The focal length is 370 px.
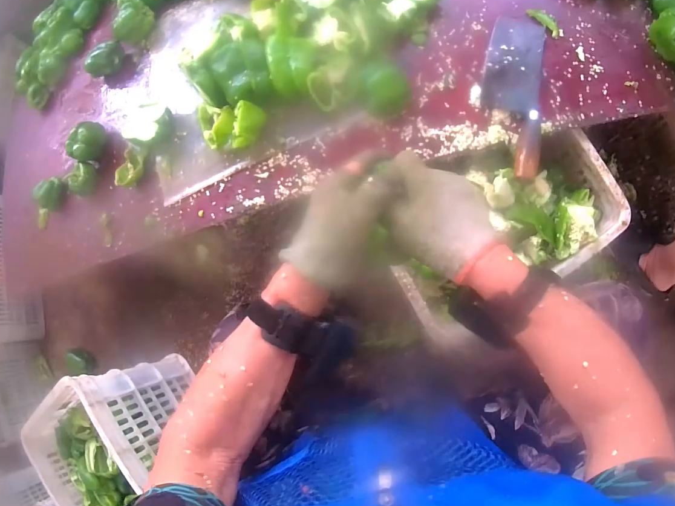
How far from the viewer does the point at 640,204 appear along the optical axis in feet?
2.01

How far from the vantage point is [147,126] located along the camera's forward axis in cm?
52.3

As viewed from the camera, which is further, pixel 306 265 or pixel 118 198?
pixel 118 198

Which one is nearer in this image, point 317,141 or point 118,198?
point 317,141

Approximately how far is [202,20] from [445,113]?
48.4cm

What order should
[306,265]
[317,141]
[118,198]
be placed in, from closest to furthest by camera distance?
[306,265] → [317,141] → [118,198]

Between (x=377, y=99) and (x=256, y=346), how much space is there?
359 millimetres

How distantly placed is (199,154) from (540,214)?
522mm

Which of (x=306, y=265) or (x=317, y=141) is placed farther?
(x=317, y=141)

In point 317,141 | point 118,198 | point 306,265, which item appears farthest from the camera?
point 118,198

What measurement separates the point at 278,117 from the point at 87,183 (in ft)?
1.29

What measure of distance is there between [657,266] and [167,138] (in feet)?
3.11

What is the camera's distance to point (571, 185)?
19.81 inches

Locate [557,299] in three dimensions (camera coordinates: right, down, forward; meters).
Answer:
(0.175, 0.038, 0.259)

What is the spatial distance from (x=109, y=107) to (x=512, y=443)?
2.794 feet

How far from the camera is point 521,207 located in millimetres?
470

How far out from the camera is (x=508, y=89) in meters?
0.44

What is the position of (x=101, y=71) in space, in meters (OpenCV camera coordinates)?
(-0.477, -0.354, 0.569)

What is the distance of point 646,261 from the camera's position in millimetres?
576

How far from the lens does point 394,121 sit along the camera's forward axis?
47.9 cm

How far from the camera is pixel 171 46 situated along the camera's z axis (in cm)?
58.3

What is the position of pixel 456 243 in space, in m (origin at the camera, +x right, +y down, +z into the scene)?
(0.094, -0.008, 0.286)

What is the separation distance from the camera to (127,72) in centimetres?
60.5
